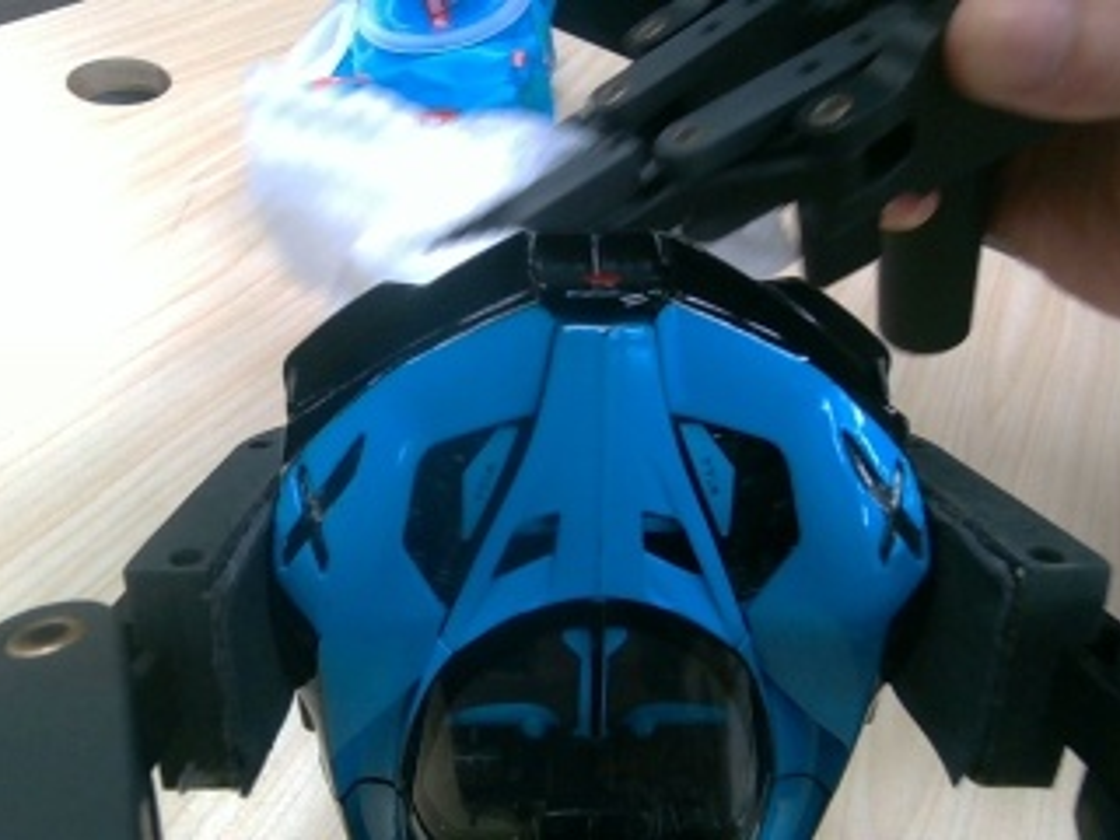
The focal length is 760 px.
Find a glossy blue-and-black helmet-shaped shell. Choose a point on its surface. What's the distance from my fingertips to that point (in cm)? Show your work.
Where the fingertips would meet: pixel (569, 471), depth ≈ 11.4 cm
Glossy blue-and-black helmet-shaped shell: pixel (600, 519), depth ≈ 6.6 cm
Forward = object depth − fingertip depth = 6.6 − 11.4 = -4.8 cm
Right of the fingertips ≈ -0.1 cm
Down from the fingertips ≈ 0.1 cm
Distance = √(forward² + right² + down²) = √((-4.8)² + (-0.1)² + 0.1²) = 4.8 cm
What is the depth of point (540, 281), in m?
0.065
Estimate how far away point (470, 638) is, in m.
0.069
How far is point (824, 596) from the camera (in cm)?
6.9
